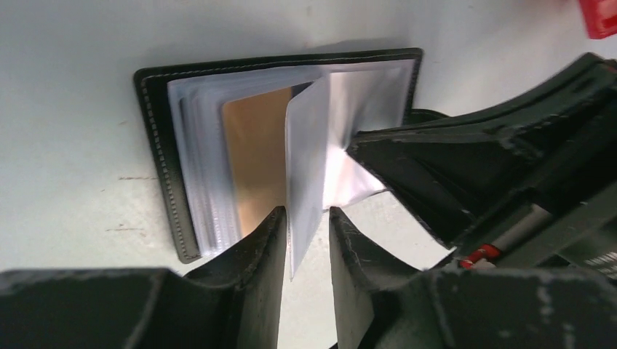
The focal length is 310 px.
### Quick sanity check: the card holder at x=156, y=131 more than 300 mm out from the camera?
no

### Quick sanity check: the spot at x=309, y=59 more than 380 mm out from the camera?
no

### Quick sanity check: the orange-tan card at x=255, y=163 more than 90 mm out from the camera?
yes

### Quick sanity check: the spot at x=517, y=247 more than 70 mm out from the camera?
yes

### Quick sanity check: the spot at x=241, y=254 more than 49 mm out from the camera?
yes

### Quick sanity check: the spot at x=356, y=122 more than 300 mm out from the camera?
no

